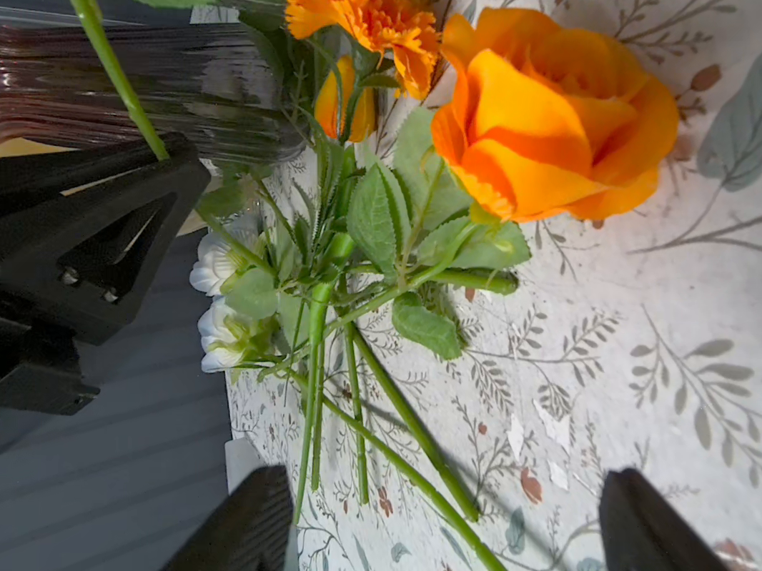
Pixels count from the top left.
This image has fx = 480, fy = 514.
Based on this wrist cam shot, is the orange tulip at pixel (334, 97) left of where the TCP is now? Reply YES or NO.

YES

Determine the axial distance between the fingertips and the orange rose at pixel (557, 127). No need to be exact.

53 millimeters

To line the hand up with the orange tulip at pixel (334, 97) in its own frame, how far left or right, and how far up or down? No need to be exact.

left: 65 millimeters / up: 25 millimeters

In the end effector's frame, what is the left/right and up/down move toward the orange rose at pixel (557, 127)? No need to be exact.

right: 26 millimeters / up: 53 millimeters

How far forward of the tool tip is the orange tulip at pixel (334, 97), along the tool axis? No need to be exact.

198 millimeters

